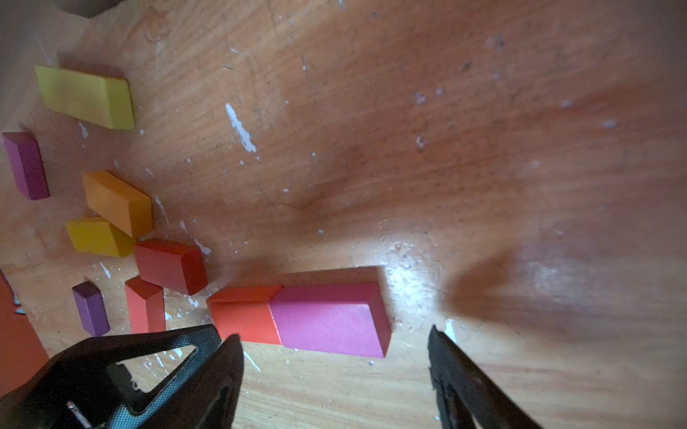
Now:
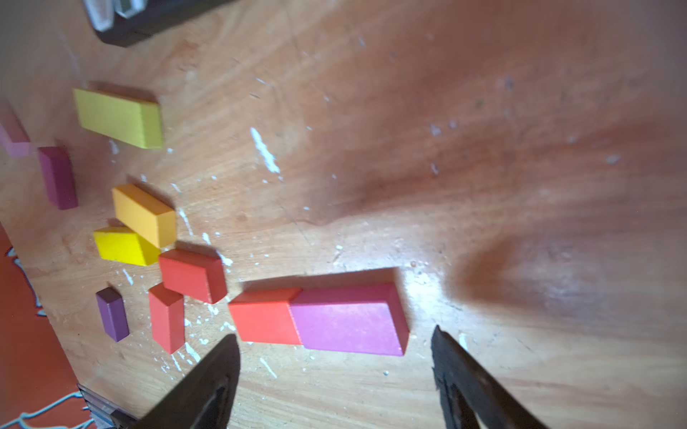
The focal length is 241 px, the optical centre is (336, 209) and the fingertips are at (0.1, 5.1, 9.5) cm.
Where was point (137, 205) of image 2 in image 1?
[107, 190]
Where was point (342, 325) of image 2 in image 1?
[322, 325]
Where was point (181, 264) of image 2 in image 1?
[157, 254]
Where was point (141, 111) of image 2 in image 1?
[106, 87]
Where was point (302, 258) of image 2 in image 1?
[283, 244]
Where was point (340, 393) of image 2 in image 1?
[324, 385]
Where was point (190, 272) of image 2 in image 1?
[166, 263]
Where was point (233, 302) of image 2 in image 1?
[214, 299]
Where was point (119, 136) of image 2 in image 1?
[85, 116]
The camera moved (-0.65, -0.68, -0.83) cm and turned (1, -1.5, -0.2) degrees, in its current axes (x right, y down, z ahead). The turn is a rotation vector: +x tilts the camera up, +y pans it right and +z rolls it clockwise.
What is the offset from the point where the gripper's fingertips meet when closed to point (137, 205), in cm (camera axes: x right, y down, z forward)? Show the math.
Same point in image 1: (107, 190)
Lens distortion: small
Without the rotation = (107, 190) rotated by (-1, 1.5, 0.2) degrees = (119, 194)
Shift in x = 119 - 137 = -18 px
Pixels from centre = 119 - 336 = -217 px
Depth = (focal length × move right - pixels from centre × move ahead) / shift = (241 × (-0.65) - (-217) × (-0.83)) / (-18) = (-156.65 - 180.11) / (-18) = -336.76 / (-18) = 18.7 cm
Right of the camera = (x - centre x) × depth / focal length = (137 - 336) × 18.7 / 241 = -15.4 cm
Down from the camera = (y - centre y) × depth / focal length = (205 - 209) × 18.7 / 241 = -0.3 cm
Offset = (right, down, depth) - fingertips = (-15.4, -0.3, 18.7) - (0.1, 5.1, 9.5) = (-15.5, -5.4, 9.2) cm
Between the fingers? no
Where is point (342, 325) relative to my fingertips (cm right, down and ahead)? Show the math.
Same point in image 1: (322, 325)
Lens distortion: small
Without the rotation = (322, 325) rotated by (-1, 1.5, 0.2) degrees = (328, 330)
Shift in x = 328 - 342 = -14 px
Pixels from centre = 328 - 336 = -8 px
Depth = (focal length × move right - pixels from centre × move ahead) / shift = (241 × (-0.65) - (-8) × (-0.83)) / (-14) = (-156.65 - 6.64) / (-14) = -163.29 / (-14) = 11.7 cm
Right of the camera ≈ 0.3 cm
Down from the camera ≈ 5.2 cm
Offset = (right, down, depth) - fingertips = (0.3, 5.2, 11.7) - (0.1, 5.1, 9.5) = (0.2, 0.1, 2.2) cm
Between the fingers? no
